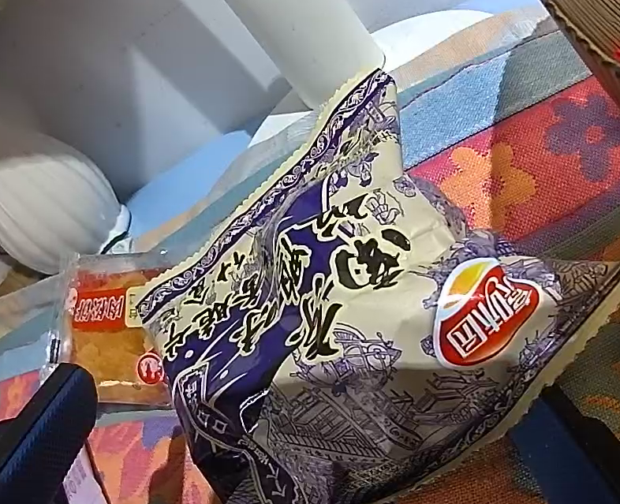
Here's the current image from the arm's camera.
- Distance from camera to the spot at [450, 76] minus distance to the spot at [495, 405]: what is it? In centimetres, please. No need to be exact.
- 8 centimetres
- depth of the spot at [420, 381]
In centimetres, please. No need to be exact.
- 8 centimetres
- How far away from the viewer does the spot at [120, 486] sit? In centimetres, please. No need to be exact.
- 17 centimetres
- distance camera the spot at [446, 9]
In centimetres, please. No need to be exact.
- 26 centimetres
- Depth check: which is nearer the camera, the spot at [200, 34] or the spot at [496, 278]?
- The spot at [496, 278]
